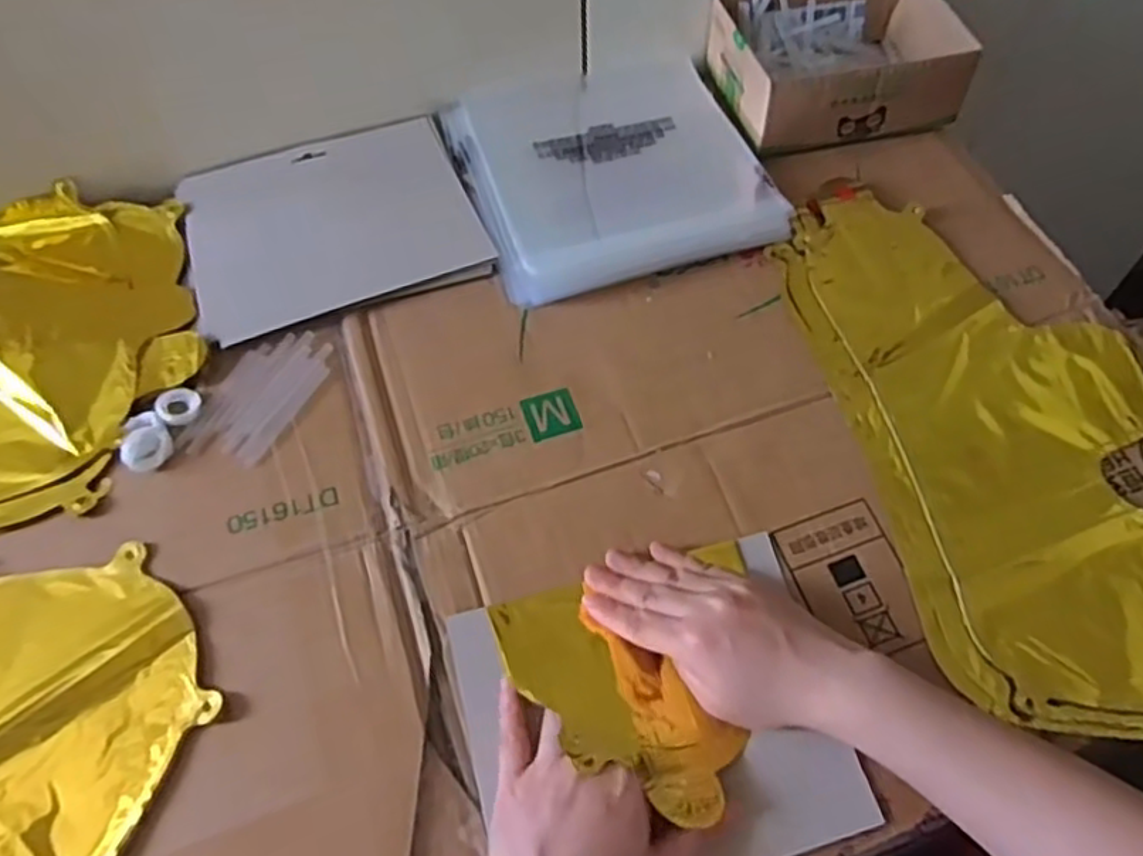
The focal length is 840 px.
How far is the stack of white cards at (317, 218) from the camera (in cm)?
61.4
